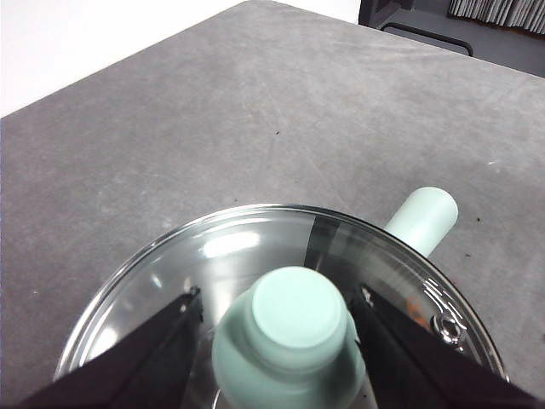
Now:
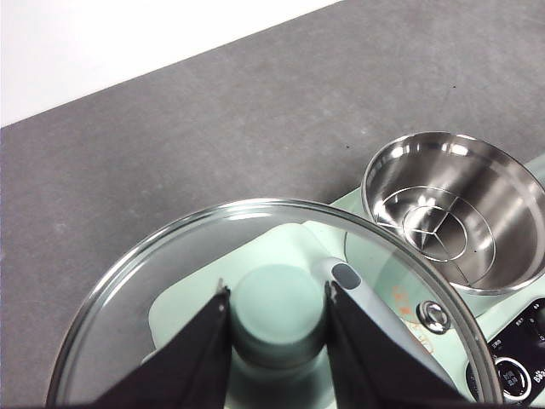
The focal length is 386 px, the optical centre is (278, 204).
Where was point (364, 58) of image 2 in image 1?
[156, 123]
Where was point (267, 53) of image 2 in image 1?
[10, 147]
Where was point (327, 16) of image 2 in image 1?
[100, 83]
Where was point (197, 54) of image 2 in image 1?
out of view
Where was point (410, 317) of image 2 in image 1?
moved
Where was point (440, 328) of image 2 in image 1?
moved
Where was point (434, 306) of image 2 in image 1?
moved
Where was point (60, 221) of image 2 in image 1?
out of view
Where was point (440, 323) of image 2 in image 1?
moved
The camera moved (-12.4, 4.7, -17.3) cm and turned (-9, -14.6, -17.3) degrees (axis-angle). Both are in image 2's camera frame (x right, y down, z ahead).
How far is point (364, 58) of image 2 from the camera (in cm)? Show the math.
In image 1: (156, 123)
Lens distortion: small
With the camera's turn undone = (156, 123) rotated by (9, 14.6, 17.3) degrees = (292, 43)
Disparity in x = 292 - 364 = -72 px
Pixels from centre = 292 - 278 = 14 px
Depth = (focal length * move right - pixels from centre * move ahead) / disparity = (386 * (-12.4) - 14 * (-17.3)) / (-72) = (-4786.4 - (-242.2)) / (-72) = -4544.2 / (-72) = 63.1 cm
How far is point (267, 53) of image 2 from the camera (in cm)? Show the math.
In image 1: (10, 147)
Lens distortion: small
With the camera's turn undone = (10, 147) rotated by (9, 14.6, 17.3) degrees = (160, 36)
Disparity in x = 160 - 267 = -107 px
Pixels from centre = 160 - 278 = -118 px
Depth = (focal length * move right - pixels from centre * move ahead) / disparity = (386 * (-12.4) - (-118) * (-17.3)) / (-107) = (-4786.4 - 2041.4) / (-107) = -6827.8 / (-107) = 63.8 cm
